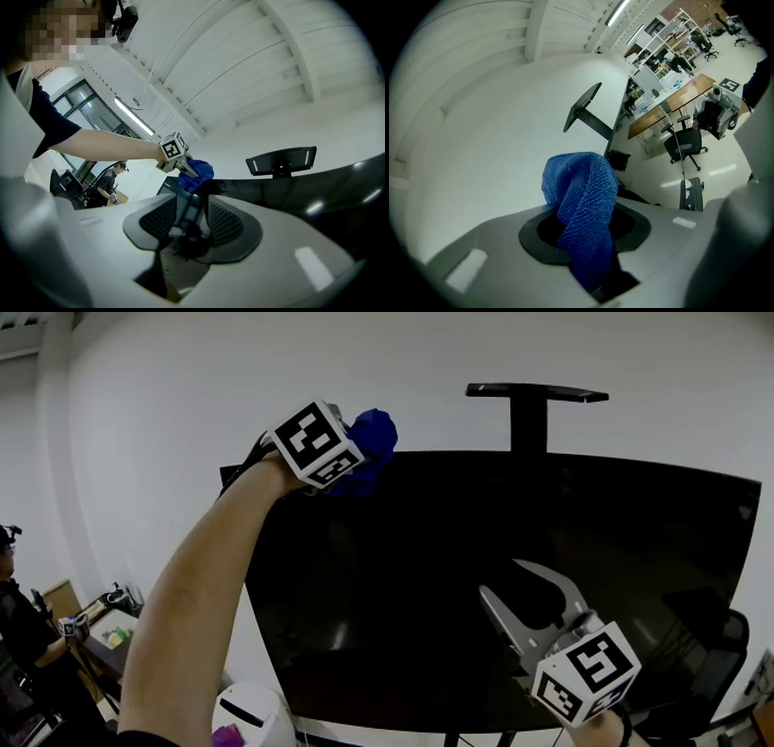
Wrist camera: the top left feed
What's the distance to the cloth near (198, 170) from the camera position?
Approximately 36 centimetres.
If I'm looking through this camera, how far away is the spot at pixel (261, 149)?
Approximately 76 centimetres.
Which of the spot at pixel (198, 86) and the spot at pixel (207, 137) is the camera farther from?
The spot at pixel (207, 137).
